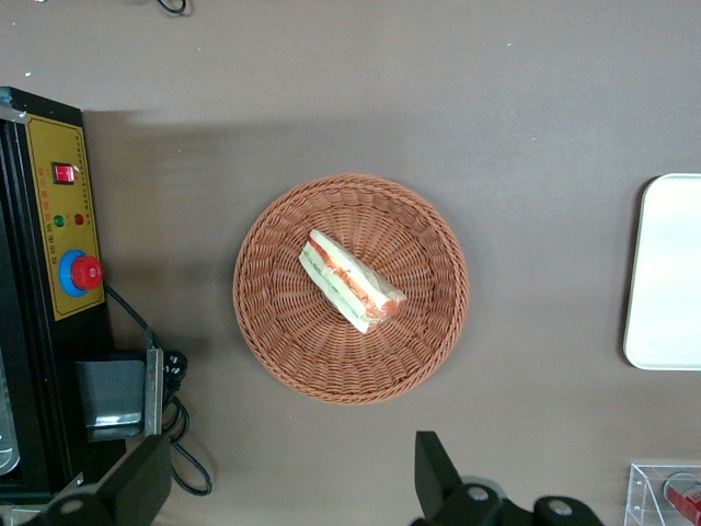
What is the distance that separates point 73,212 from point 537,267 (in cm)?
59.7

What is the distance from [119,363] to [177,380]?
0.265 ft

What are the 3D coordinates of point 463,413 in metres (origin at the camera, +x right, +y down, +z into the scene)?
(0.158, 0.208, 0.607)

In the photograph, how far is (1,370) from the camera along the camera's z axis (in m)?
0.476

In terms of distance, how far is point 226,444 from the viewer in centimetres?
62.5

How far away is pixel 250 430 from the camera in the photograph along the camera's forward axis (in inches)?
24.39

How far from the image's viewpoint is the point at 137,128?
0.556 metres

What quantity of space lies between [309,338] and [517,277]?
0.965 feet

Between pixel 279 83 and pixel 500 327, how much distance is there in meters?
0.437

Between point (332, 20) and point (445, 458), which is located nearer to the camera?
point (445, 458)

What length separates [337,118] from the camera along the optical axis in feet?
1.796

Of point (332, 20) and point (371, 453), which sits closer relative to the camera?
point (332, 20)

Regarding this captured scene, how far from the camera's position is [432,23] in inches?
20.71

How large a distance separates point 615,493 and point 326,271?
54.3 cm

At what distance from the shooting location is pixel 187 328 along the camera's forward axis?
597mm

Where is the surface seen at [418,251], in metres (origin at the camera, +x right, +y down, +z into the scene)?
(0.086, -0.022, 0.557)

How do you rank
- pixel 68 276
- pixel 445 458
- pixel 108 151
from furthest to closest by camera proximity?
pixel 108 151 → pixel 68 276 → pixel 445 458

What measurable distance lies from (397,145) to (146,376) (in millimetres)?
435

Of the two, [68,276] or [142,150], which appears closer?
[68,276]

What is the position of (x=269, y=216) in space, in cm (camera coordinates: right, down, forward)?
(-10.1, -6.3, 51.3)

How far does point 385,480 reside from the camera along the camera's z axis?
2.057ft

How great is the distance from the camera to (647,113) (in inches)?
21.11

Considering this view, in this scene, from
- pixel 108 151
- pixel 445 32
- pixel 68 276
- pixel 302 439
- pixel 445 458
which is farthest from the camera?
pixel 302 439
